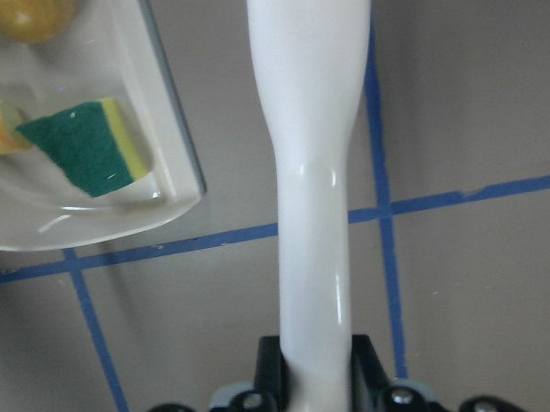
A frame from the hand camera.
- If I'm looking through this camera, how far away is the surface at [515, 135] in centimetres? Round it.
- I'd say 29 cm.
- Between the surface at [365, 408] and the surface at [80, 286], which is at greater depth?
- It would be the surface at [80, 286].
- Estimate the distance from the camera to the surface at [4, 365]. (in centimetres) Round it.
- Roughly 37 cm from the viewpoint.
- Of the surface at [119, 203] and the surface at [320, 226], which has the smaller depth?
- The surface at [320, 226] sits closer.
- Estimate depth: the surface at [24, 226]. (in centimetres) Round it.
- Roughly 32 cm from the viewpoint.
